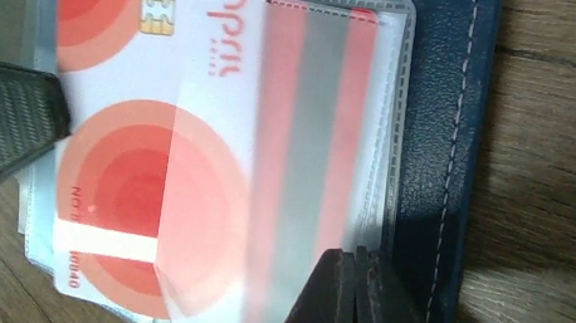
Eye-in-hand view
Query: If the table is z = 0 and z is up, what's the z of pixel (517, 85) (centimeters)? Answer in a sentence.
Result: Relative to the table, the height of pixel (517, 85) is 0.0 centimeters.
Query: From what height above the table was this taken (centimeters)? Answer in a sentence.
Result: The camera is 8.5 centimeters above the table.
